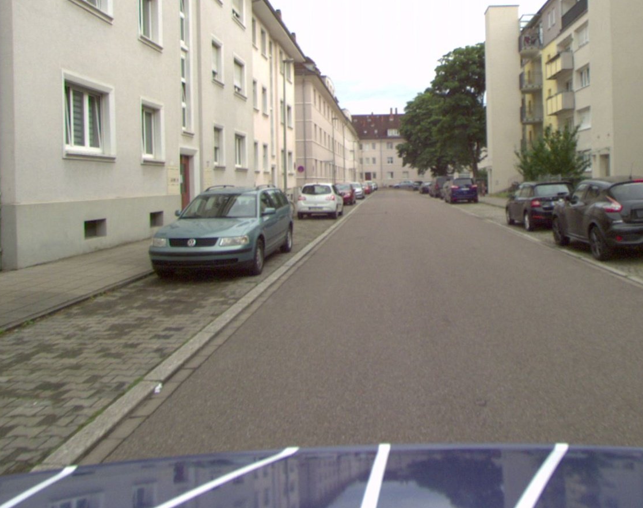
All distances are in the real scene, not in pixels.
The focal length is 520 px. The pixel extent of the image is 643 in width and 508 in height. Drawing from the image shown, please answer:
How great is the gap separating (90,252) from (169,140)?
488 centimetres

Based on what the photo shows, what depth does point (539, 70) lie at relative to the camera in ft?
137

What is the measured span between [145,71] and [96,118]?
91.5 inches

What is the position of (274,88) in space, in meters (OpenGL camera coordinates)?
(-2.56, 9.69, -30.16)

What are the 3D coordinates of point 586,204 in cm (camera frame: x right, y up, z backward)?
(538, 97, -994)

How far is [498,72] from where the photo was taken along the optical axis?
41436 millimetres

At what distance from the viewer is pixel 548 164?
2885 cm

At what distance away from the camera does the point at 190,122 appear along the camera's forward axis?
666 inches

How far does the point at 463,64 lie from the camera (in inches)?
2110

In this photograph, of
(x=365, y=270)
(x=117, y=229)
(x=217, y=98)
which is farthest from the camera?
(x=217, y=98)

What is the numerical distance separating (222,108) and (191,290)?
12256 mm

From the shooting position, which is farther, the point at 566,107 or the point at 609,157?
the point at 566,107

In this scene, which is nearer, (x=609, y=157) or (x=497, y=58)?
(x=609, y=157)

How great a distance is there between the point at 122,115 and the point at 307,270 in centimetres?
605

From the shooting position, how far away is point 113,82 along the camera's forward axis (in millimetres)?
11928

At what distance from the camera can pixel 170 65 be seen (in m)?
14.8

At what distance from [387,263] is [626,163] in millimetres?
14224

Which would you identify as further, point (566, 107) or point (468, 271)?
point (566, 107)

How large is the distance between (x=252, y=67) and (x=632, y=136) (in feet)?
53.8

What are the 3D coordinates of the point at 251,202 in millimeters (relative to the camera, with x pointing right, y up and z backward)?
(-1222, 992, -9945)

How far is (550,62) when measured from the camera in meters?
35.5

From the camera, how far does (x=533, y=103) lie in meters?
42.8

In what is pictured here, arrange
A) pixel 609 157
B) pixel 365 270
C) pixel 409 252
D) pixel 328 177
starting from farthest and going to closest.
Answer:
pixel 328 177 → pixel 609 157 → pixel 409 252 → pixel 365 270
